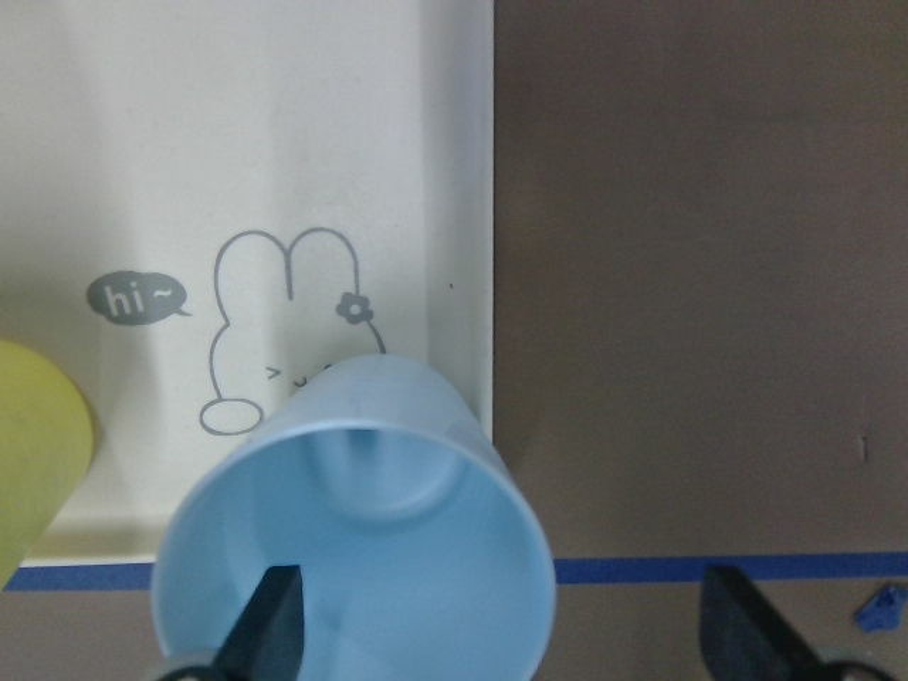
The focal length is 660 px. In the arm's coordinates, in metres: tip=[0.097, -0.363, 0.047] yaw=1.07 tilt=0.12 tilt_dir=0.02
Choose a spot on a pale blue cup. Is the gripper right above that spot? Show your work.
Pale blue cup: at (355, 568)
Spot straight below the gripper: (508, 579)
Gap right in the picture: about -0.041 m
Gap up in the picture: about -0.011 m
Picture right, in the arm's axes = (cos(yaw), sin(yaw)) = (cos(1.07), sin(1.07)) = (0.480, 0.877)
Picture up, in the arm's axes = (-sin(yaw), cos(yaw)) = (-0.877, 0.480)
Move = gap right * picture right + gap up * picture up = -0.041 * (0.480, 0.877) + (-0.011) * (-0.877, 0.480) = (-0.010, -0.041) m
Target = tip + move = (0.097, -0.363) + (-0.010, -0.041) = (0.087, -0.404) m
Distance to move = sqrt((-0.010)^2 + (-0.041)^2) = 0.042 m
Lined up (within 0.02 m)? 0.042 >= 0.02, so no
